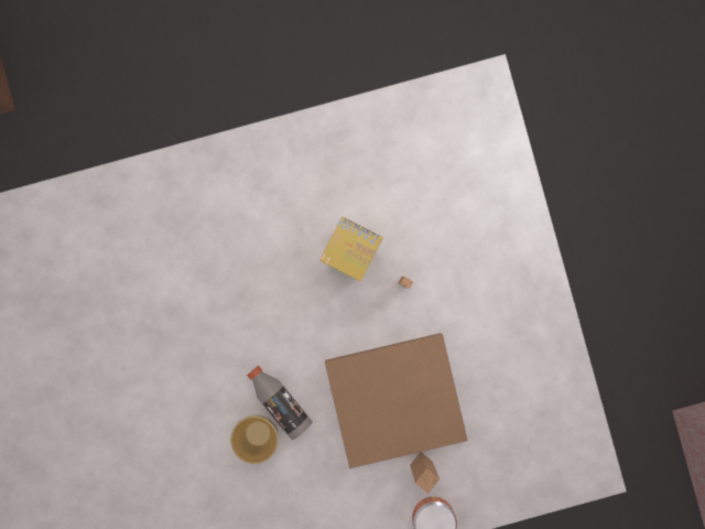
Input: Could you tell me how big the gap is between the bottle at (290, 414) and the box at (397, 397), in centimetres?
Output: 5 cm
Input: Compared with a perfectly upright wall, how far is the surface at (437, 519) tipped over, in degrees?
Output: 90°
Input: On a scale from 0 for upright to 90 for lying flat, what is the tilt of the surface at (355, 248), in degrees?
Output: 90°
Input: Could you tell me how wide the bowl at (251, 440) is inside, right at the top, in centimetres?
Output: 9 cm
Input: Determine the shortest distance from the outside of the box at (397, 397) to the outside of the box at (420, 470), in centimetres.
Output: 1 cm
